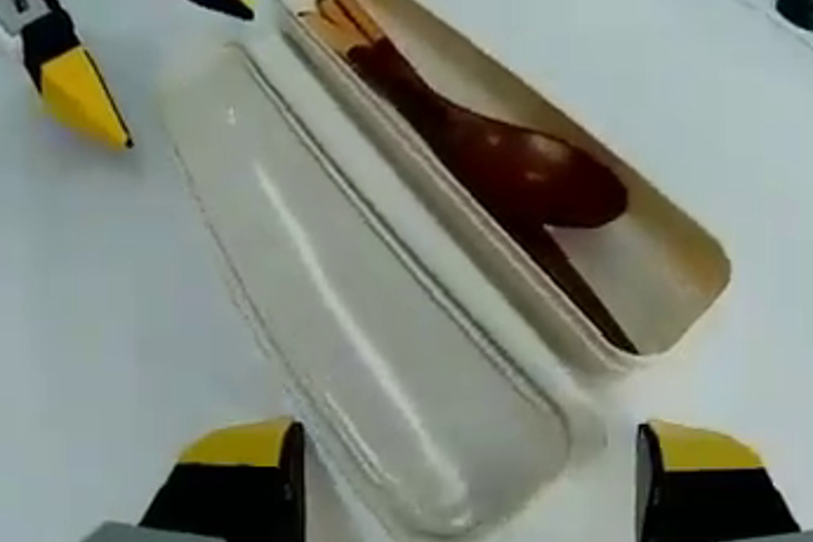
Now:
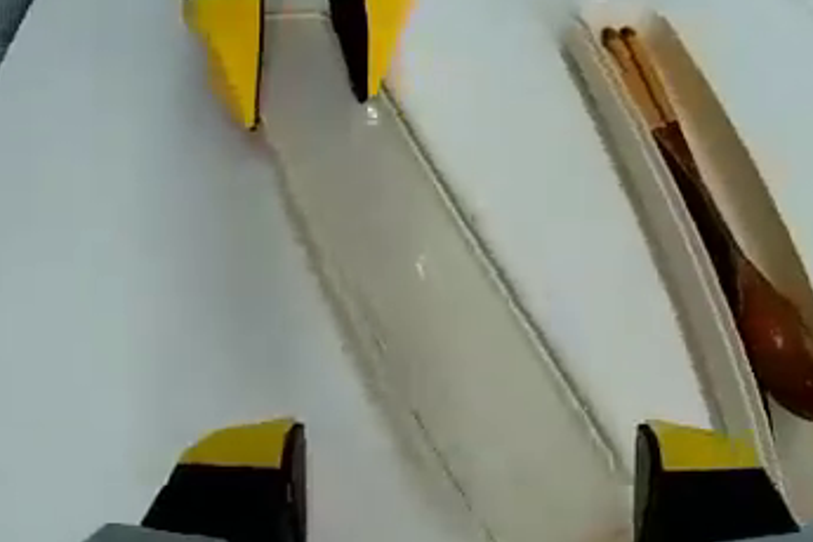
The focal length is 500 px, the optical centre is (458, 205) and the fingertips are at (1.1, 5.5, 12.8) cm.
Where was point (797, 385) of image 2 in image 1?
[568, 203]
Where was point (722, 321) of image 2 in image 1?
[456, 194]
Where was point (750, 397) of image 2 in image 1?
[512, 253]
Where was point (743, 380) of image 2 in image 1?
[498, 241]
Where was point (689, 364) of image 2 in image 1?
[458, 248]
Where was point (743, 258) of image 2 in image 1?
[467, 116]
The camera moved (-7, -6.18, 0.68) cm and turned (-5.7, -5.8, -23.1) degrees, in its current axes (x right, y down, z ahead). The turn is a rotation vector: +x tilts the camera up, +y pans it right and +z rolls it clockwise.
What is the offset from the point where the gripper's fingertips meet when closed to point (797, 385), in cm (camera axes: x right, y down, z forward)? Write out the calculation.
In image 1: (568, 203)
Lens distortion: too large to triangulate
Depth by eye ≈ 13.4 cm
Right of the camera ≈ 11.6 cm
Down from the camera ≈ 6.2 cm
From the fingertips = (right, down, depth) - fingertips = (11.6, 6.2, 13.4) - (1.1, 5.5, 12.8) = (10.5, 0.7, 0.6) cm
Between the fingers? no
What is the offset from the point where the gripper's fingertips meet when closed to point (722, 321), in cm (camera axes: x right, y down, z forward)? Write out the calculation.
In image 1: (456, 194)
Lens distortion: too large to triangulate
Depth by eye ≈ 14.7 cm
Right of the camera ≈ 8.8 cm
Down from the camera ≈ 3.9 cm
From the fingertips = (right, down, depth) - fingertips = (8.8, 3.9, 14.7) - (1.1, 5.5, 12.8) = (7.7, -1.6, 1.9) cm
Between the fingers? no
